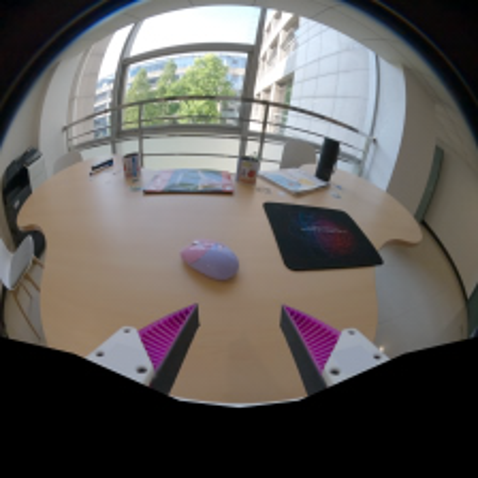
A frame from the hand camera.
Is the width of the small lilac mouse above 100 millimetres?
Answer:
no
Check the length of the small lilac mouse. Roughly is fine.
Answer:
I'd put the small lilac mouse at 87 millimetres.
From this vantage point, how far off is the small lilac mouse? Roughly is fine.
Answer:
The camera is 286 millimetres from the small lilac mouse.
